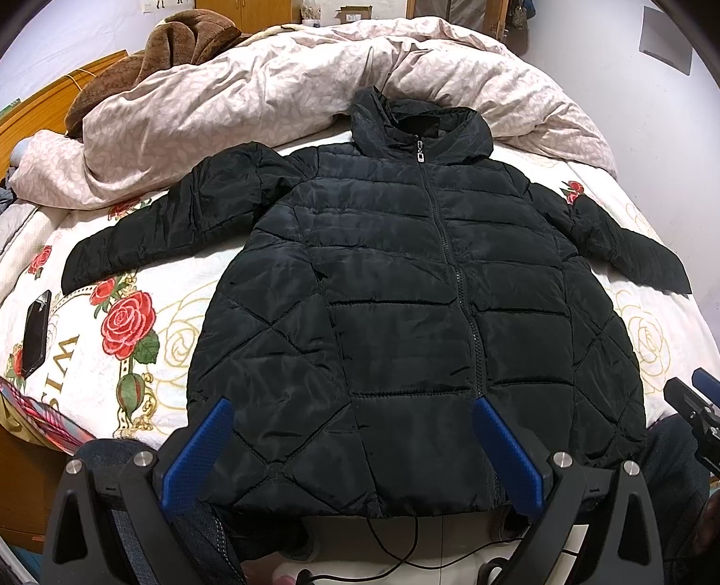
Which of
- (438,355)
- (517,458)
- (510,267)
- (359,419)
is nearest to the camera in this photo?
(517,458)

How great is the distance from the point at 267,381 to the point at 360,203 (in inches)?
9.81

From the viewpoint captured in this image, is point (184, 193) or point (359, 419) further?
point (184, 193)

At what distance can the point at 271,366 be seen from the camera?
219mm

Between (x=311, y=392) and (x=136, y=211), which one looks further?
(x=136, y=211)

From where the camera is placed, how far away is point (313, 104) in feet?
1.618

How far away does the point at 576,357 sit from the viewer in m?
0.244

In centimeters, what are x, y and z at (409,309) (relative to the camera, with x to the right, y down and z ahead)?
(4.6, 1.6, 26.3)

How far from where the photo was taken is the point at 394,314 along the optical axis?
0.851ft

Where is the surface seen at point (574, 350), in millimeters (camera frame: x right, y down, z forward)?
(236, 58, 248)

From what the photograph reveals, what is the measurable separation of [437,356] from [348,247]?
0.147 m

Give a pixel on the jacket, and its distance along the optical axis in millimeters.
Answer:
(402, 296), 271 millimeters

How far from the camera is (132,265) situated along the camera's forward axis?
0.316 meters

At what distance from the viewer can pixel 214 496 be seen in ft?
0.472

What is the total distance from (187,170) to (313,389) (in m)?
0.484

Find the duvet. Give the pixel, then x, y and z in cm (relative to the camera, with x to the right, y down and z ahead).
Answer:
(261, 84), at (-18.3, -40.2, 42.3)

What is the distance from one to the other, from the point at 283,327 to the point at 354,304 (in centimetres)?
6.8

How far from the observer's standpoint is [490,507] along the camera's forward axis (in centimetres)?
16.2

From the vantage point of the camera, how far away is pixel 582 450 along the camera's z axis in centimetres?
18.6
